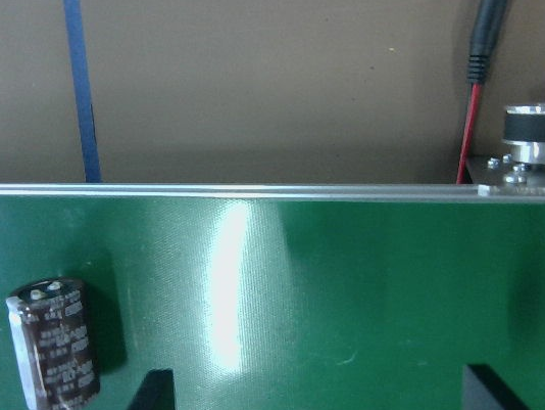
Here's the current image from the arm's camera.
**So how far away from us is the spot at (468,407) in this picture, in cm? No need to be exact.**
The camera is 14 cm from the spot at (468,407).

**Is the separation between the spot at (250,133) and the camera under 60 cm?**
yes

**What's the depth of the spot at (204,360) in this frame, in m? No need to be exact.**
0.20 m or so.

